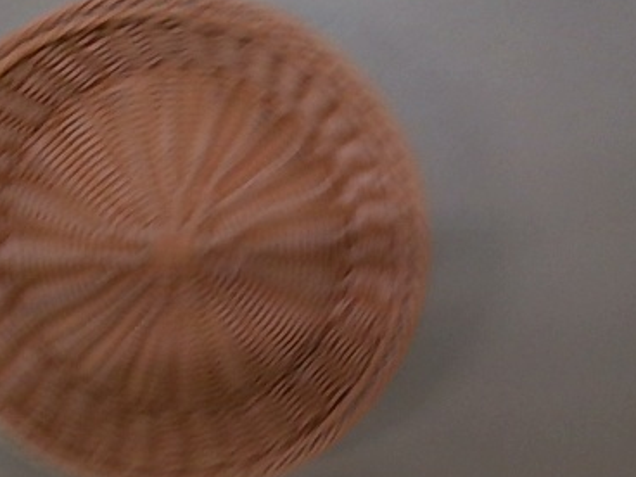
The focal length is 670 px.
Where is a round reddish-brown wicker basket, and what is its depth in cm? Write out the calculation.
Position in the image: (168, 228)
Opposite edges: (55, 12), (284, 469)
Size in pixels = √((284 − 55)² + (469 − 12)²) = 511 px
Physical size ≈ 28.9 cm
Distance = focal length × physical size / size in pixels = 670 × 28.9 / 511 = 37.9 cm
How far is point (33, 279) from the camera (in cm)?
42.5
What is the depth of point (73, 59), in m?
0.38
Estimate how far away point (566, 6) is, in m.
0.41
